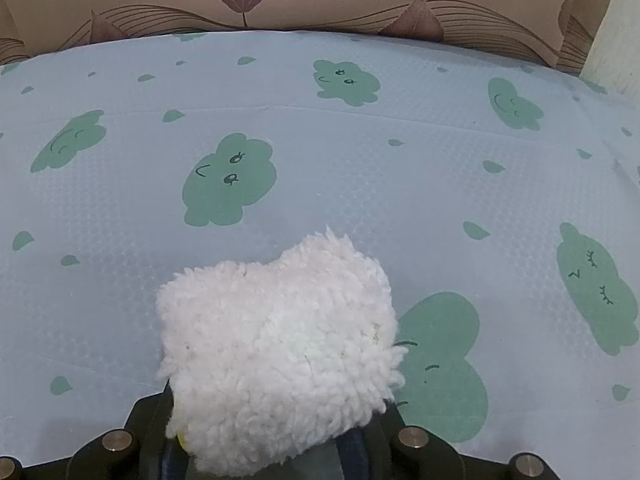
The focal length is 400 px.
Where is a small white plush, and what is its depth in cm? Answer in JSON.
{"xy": [280, 355], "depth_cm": 8.0}
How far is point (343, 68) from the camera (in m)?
0.26
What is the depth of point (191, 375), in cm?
7.9
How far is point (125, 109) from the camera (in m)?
0.24
